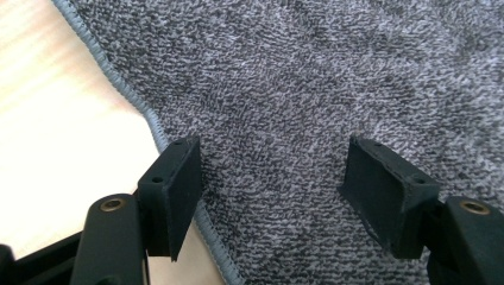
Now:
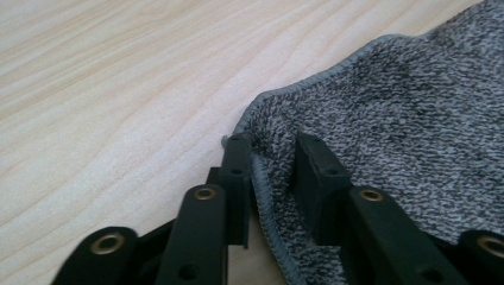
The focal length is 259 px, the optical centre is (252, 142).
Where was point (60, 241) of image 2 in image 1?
out of view
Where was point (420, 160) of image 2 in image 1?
out of view
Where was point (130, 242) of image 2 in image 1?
on the gripper
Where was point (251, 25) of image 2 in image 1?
out of view
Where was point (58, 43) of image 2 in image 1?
out of view
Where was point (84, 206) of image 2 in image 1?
out of view
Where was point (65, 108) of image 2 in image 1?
out of view
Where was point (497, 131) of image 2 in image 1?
out of view
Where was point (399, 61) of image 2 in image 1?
out of view
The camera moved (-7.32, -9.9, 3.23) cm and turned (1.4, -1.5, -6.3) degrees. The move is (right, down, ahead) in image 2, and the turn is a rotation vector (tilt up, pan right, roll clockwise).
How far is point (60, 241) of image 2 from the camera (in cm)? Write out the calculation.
Match in image 1: out of view, so can't triangulate
Estimated depth ≈ 10.4 cm
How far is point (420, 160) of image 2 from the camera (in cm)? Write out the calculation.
Match in image 1: out of view, so can't triangulate
Estimated depth ≈ 9.7 cm
